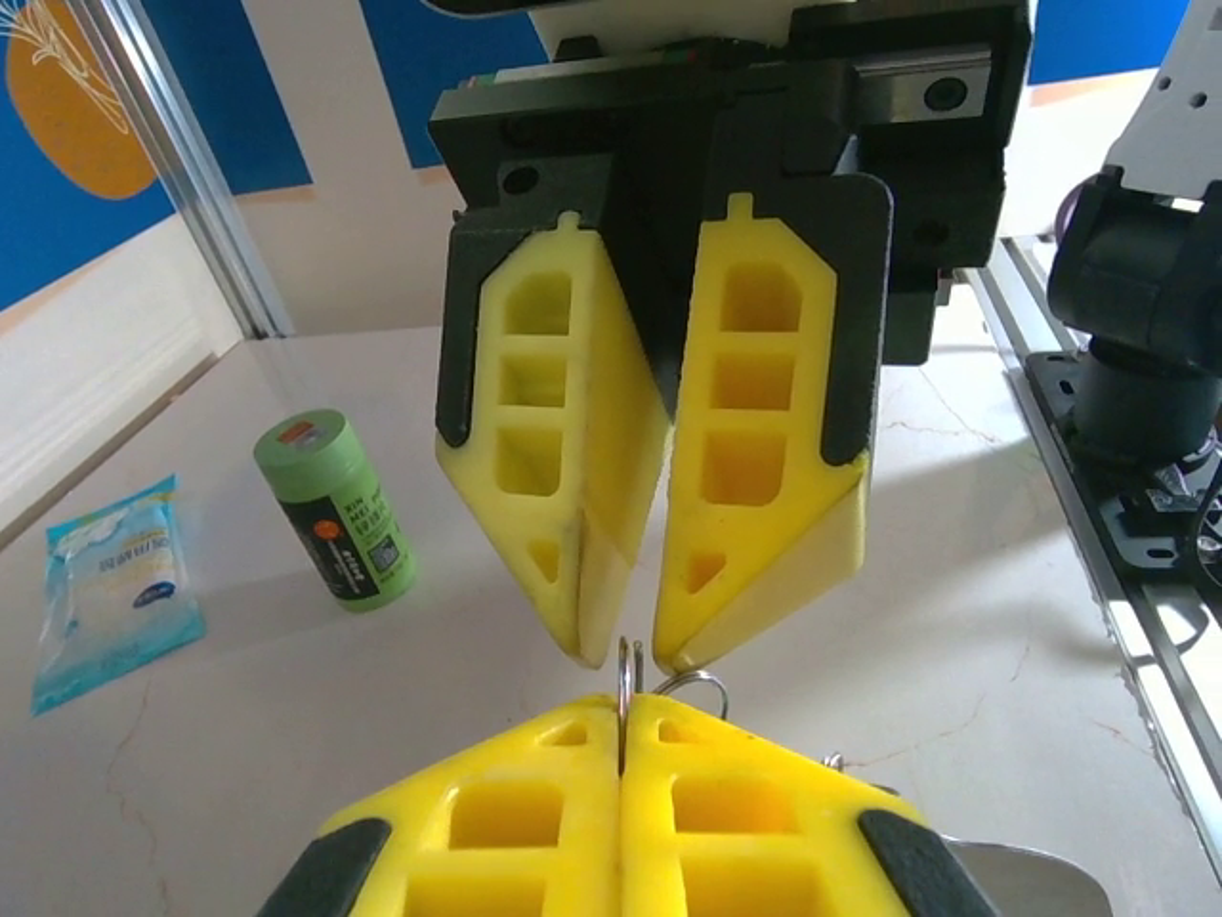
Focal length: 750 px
[request] If the image were spun a whole turn in its own plane, would the blue packet at pixel (121, 600) lie to the left or right of the green cylinder at pixel (312, 459)?
[reply] left
[request] Suppose the robot is aiming for the blue packet at pixel (121, 600) but is positioned above the green cylinder at pixel (312, 459) by mistake. To fix this, should it move left or right?
[reply] left
